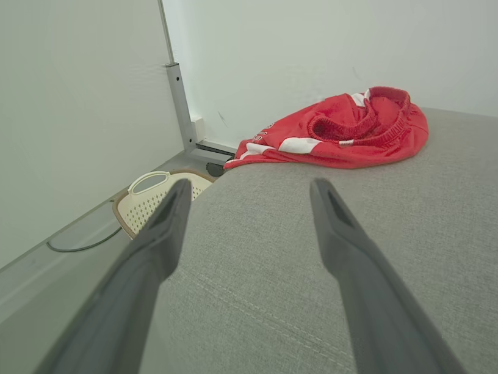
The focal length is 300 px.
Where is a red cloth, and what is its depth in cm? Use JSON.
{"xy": [359, 131], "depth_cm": 39.0}
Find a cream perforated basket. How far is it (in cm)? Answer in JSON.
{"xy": [137, 204], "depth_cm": 75.2}
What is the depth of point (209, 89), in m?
1.015
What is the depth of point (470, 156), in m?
0.352
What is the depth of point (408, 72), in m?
0.663
